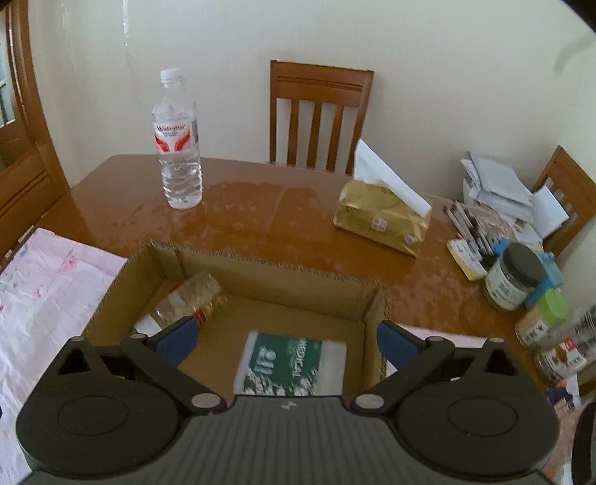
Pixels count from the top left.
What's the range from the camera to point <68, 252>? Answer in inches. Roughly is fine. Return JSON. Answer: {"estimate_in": 13}
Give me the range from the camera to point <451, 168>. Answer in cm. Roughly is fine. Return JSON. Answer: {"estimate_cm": 103}
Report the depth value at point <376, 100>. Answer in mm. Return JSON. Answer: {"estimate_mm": 919}
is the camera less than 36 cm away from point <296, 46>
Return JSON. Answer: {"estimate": false}
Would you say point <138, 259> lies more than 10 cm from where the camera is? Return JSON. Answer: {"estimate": true}
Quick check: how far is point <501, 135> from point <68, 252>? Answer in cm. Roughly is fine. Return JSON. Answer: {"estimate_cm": 145}
